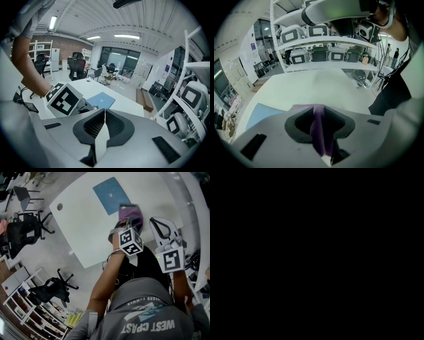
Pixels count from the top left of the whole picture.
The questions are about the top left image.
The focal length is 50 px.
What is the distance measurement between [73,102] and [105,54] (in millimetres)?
5137

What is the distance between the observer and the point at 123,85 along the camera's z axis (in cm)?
307.7

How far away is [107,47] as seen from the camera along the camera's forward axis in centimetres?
399.7

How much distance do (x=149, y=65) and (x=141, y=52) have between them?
42.46 inches

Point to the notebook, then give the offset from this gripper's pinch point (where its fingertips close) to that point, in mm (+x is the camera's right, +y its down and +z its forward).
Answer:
(101, 100), offset (-18, 70, 272)

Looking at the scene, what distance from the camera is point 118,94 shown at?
0.526 meters

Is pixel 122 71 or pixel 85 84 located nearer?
pixel 85 84

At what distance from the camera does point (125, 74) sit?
376.8cm

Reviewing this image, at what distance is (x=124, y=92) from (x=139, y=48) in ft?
10.686

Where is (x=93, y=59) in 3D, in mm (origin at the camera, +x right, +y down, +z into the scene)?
(-1170, -2635, 4701)

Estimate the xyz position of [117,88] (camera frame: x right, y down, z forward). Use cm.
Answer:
(59.9, 19.8, 245.2)

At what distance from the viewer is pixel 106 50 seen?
4.178 meters

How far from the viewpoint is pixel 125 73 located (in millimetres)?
3795

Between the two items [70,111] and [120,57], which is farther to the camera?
[120,57]

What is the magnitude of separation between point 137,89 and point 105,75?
2393mm

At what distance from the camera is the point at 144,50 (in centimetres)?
241.7

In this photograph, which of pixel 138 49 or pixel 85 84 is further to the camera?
pixel 138 49

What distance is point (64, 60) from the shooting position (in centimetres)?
269.6
